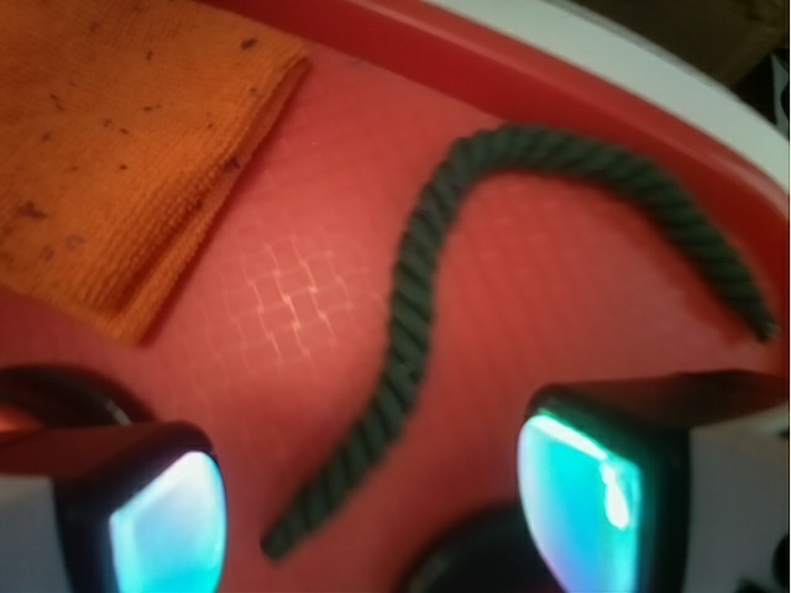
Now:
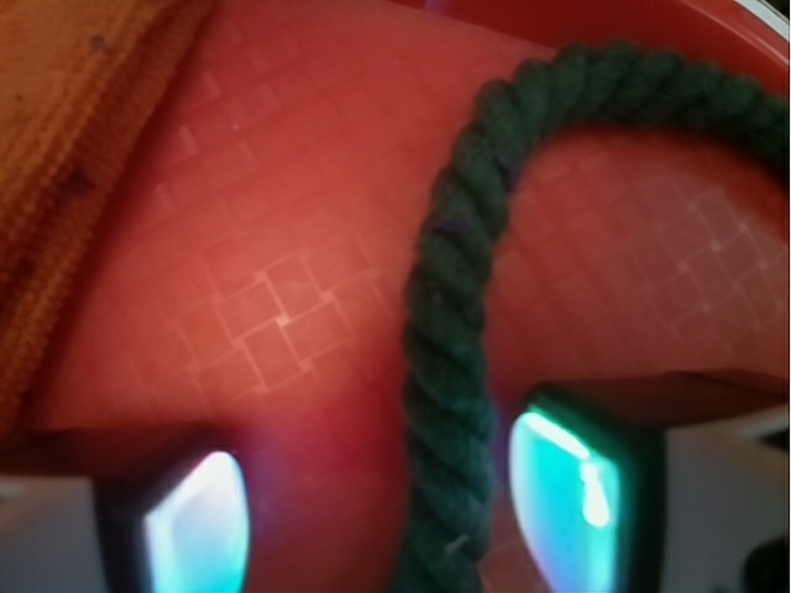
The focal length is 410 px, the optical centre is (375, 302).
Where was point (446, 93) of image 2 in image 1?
[435, 140]
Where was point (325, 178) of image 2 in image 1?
[361, 179]
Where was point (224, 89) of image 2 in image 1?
[310, 120]
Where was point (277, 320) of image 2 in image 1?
[326, 253]
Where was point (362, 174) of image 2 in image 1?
[382, 180]
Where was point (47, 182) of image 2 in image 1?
[222, 162]
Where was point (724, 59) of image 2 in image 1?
[606, 135]
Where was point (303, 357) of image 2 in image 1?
[337, 274]
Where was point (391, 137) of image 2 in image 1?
[400, 161]
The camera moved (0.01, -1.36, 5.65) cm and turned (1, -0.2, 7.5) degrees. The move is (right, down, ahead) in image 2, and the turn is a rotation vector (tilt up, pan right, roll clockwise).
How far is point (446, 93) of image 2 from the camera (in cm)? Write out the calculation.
Match in image 1: (435, 140)
Lens distortion: small
Corrected for the turn = (435, 140) rotated by (-1, 0.2, -7.5) degrees = (415, 142)
Shift in y = 142 - 93 = 49 px
Pixels from centre = 142 - 302 = -160 px
Depth = (focal length * move down - pixels from centre * move ahead) / shift = (410 * (-1.36) - (-160) * 5.65) / 49 = (-557.6 - (-904)) / 49 = 346.4 / 49 = 7.1 cm
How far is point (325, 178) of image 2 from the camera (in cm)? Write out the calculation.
Match in image 1: (361, 179)
Lens distortion: small
Corrected for the turn = (361, 179) rotated by (-1, 0.2, -7.5) degrees = (347, 190)
Shift in x = 347 - 325 = 22 px
Pixels from centre = 347 - 375 = -28 px
Depth = (focal length * move right - pixels from centre * move ahead) / shift = (410 * 0.01 - (-28) * 5.65) / 22 = (4.1 - (-158.2)) / 22 = 162.3 / 22 = 7.4 cm
